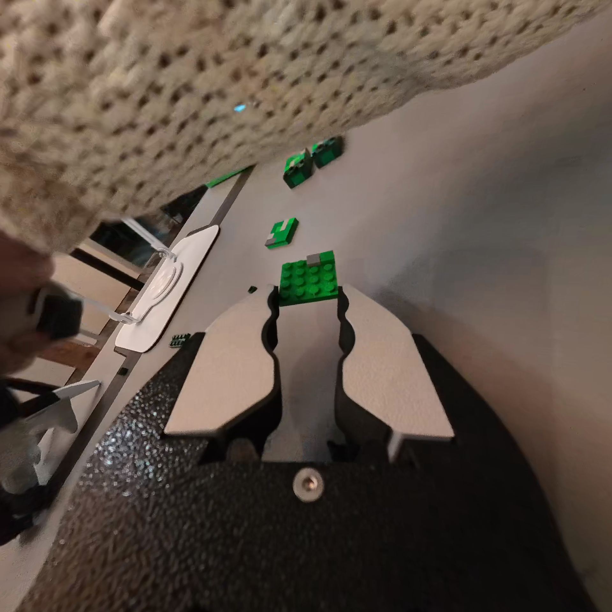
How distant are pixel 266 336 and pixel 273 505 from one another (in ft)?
0.18

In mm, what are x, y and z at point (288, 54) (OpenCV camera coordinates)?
(-6, -86, 88)

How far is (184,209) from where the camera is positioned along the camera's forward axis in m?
2.96

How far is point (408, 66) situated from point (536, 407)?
0.14m

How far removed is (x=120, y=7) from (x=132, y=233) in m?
4.42

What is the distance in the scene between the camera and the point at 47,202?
0.328ft

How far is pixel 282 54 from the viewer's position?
88mm

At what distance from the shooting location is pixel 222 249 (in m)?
0.37

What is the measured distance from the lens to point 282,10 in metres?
0.08

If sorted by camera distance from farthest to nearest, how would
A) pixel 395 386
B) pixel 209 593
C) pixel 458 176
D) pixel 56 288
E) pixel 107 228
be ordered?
1. pixel 107 228
2. pixel 458 176
3. pixel 56 288
4. pixel 395 386
5. pixel 209 593

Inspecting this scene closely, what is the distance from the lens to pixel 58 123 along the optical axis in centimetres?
8.5

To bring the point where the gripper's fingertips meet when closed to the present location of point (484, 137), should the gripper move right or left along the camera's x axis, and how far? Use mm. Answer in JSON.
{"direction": "right", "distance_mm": 127}

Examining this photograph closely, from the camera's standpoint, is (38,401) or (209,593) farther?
(38,401)

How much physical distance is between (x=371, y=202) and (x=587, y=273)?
0.15 metres

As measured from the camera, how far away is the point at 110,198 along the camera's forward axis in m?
0.11

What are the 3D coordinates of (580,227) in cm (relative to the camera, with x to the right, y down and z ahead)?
(13.0, -3.7, 12.2)

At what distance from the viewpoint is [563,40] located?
0.19m

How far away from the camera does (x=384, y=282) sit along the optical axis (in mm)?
173

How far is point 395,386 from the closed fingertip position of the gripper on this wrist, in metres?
0.08

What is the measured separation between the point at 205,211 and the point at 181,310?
0.887ft

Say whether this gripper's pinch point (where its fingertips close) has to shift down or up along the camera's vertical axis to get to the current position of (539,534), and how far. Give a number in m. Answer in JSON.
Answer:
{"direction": "down", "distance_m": 0.051}

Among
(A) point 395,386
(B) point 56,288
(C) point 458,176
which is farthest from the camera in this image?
(C) point 458,176

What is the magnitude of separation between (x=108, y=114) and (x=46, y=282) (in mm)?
115

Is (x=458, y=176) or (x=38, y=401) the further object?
(x=38, y=401)

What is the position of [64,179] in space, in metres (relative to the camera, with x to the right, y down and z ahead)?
(-0.094, -0.049, 0.100)

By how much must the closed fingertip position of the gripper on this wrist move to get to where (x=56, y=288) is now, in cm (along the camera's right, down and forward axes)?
(-15.2, -0.2, 1.2)

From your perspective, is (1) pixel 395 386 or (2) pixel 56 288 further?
(2) pixel 56 288
